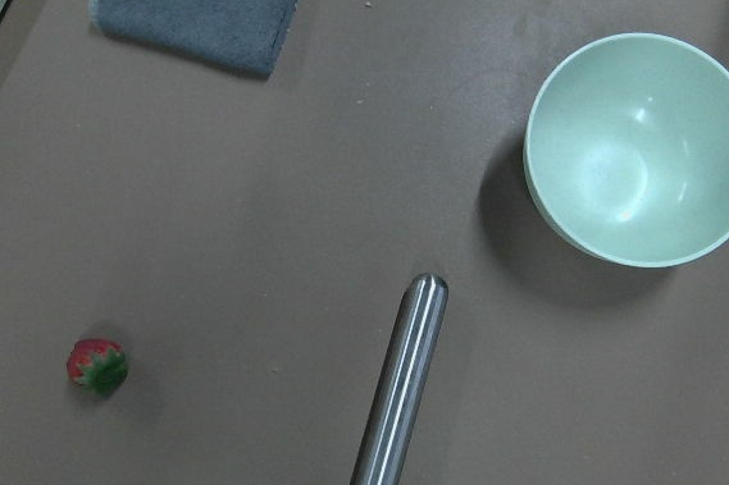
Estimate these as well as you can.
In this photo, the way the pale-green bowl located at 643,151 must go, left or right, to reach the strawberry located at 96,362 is left.
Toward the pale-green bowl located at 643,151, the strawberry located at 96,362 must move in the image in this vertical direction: up.
